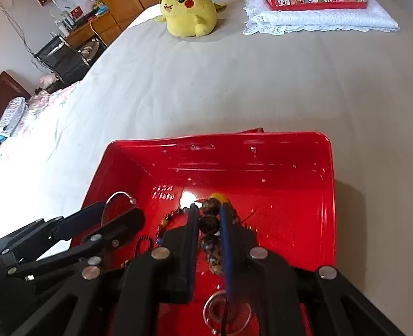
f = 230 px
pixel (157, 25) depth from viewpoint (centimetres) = 61.6
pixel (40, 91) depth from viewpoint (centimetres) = 188.7
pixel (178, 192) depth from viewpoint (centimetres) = 27.1
